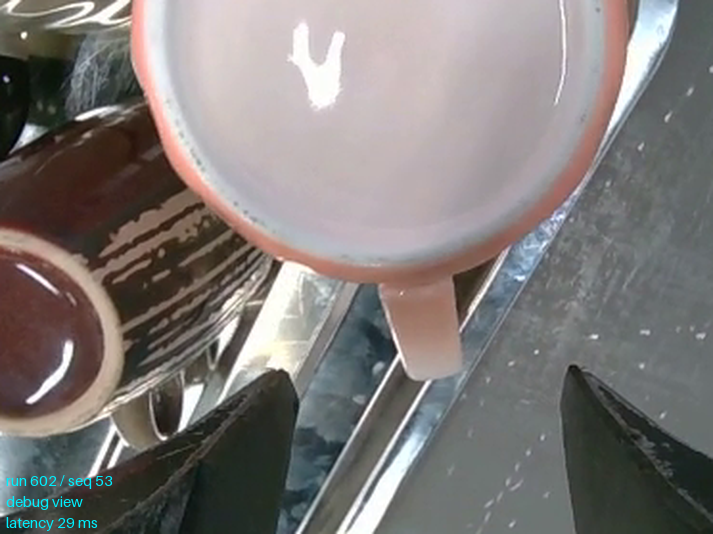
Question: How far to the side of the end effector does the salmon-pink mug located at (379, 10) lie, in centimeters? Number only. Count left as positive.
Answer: 0.6

